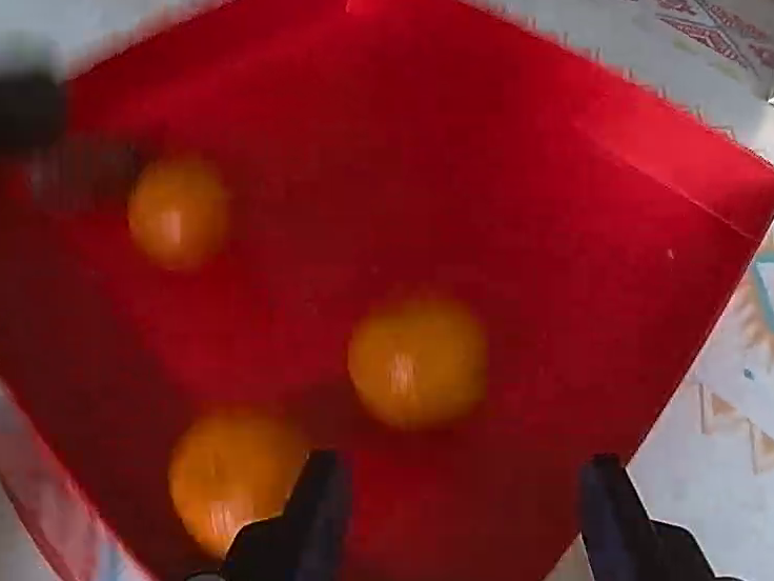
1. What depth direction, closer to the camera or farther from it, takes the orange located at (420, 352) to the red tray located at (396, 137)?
farther
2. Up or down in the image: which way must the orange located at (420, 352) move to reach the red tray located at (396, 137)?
up
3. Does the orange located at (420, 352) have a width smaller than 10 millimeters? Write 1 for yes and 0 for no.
0
